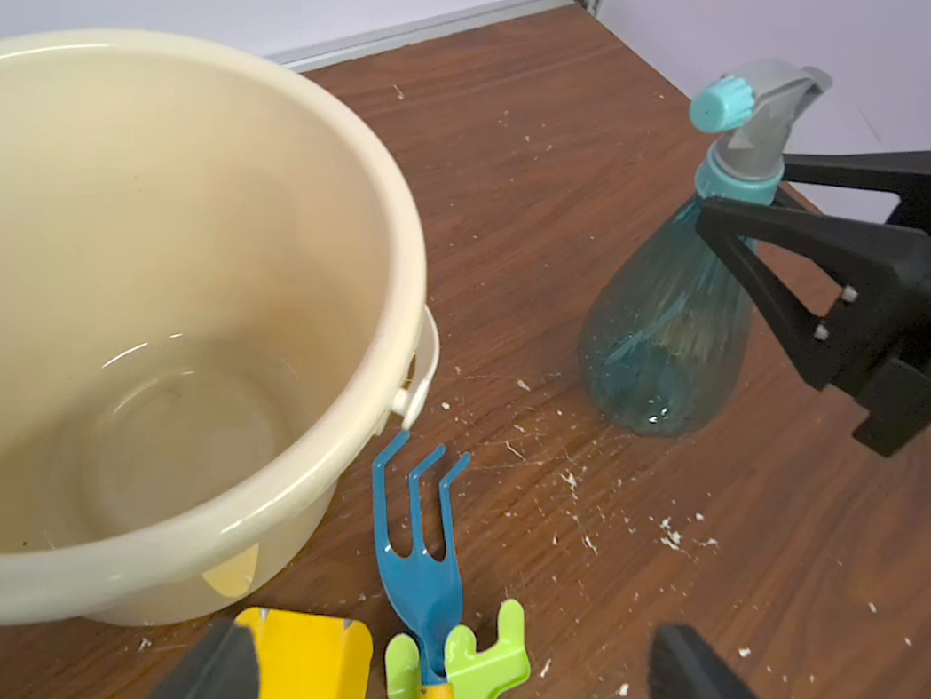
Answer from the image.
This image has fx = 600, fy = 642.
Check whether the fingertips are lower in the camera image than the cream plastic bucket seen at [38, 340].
yes

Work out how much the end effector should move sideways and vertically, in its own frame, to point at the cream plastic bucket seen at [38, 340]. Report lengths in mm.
200 mm left and 66 mm down

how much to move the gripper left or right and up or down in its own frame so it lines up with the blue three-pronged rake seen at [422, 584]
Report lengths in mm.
11 mm left and 172 mm down

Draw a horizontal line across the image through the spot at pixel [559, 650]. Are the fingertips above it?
yes

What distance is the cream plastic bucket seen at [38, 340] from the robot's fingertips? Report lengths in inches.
11.2 in

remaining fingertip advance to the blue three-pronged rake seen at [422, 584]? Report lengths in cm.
14.4 cm

